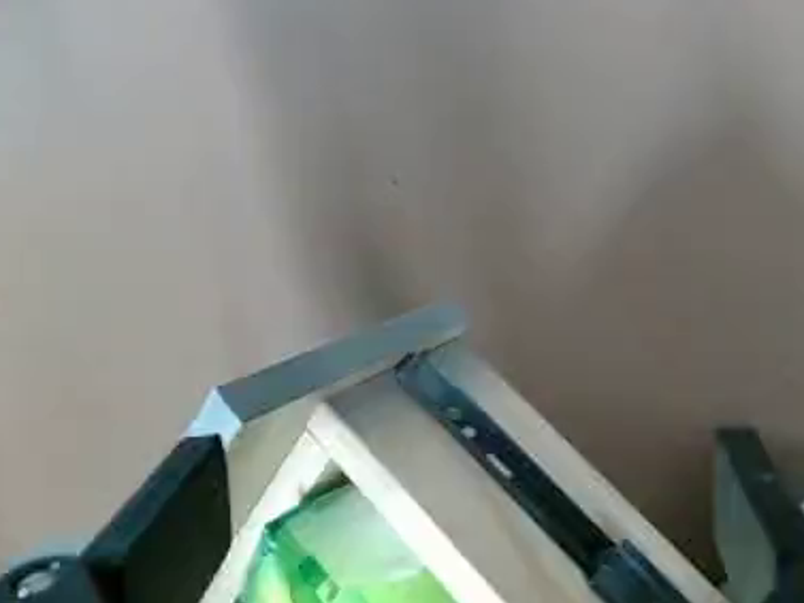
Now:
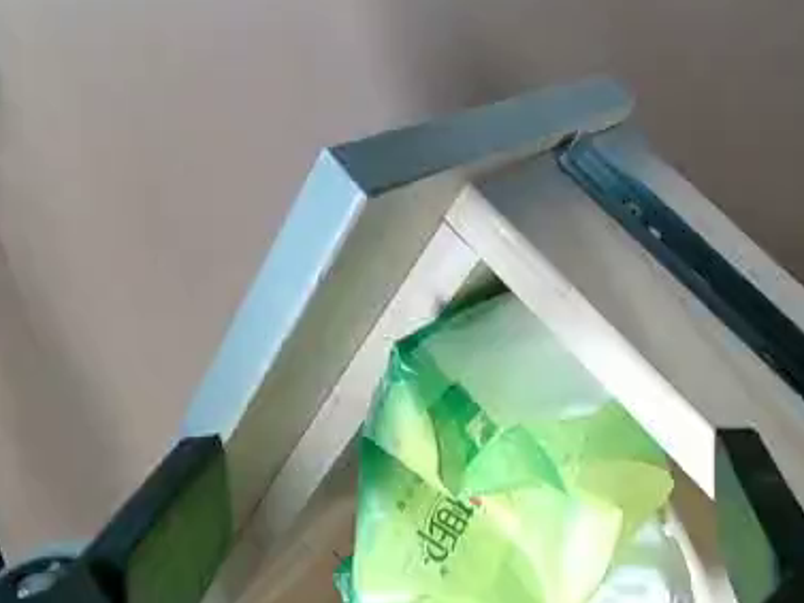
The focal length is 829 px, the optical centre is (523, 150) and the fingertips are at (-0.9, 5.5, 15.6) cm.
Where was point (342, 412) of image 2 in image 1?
[225, 582]
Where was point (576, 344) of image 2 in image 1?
[399, 526]
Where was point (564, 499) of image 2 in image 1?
out of view
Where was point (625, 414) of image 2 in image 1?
[435, 579]
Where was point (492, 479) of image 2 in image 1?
out of view
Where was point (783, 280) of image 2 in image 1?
[573, 460]
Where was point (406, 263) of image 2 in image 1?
[274, 465]
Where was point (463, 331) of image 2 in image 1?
[317, 515]
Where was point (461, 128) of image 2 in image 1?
[319, 359]
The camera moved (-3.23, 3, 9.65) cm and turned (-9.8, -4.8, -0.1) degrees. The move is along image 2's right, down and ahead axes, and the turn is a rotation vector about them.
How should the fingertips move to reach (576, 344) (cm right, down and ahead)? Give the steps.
In image 1: (399, 526)
Lens distortion: small
Without the rotation = (399, 526) rotated by (9.8, 4.8, 0.1) degrees = (474, 363)
Parallax in x = 474 - 576 = -102 px
Pixels from centre = 474 - 523 = -49 px
Depth = (focal length * move right - pixels from centre * move ahead) / parallax = (829 * (-3.23) - (-49) * 9.65) / (-102) = (-2677.67 - (-472.85)) / (-102) = -2204.82 / (-102) = 21.6 cm
Right of the camera = (x - centre x) * depth / focal length = (576 - 523) * 21.6 / 829 = 1.4 cm
Down from the camera = (y - centre y) * depth / focal length = (344 - 150) * 21.6 / 829 = 5.1 cm
Offset = (right, down, depth) - fingertips = (1.4, 5.1, 21.6) - (-0.9, 5.5, 15.6) = (2.3, -0.4, 6.0) cm
Between the fingers? no
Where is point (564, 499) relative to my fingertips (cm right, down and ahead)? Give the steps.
In image 1: out of view, so can't triangulate
Depth by eye: about 21.7 cm
Right of the camera = (x - centre x) * depth / focal length = (564 - 523) * 21.7 / 829 = 1.1 cm
Down from the camera = (y - centre y) * depth / focal length = (499 - 150) * 21.7 / 829 = 9.1 cm
Offset = (right, down, depth) - fingertips = (1.1, 9.1, 21.7) - (-0.9, 5.5, 15.6) = (2.0, 3.6, 6.1) cm
Between the fingers? no
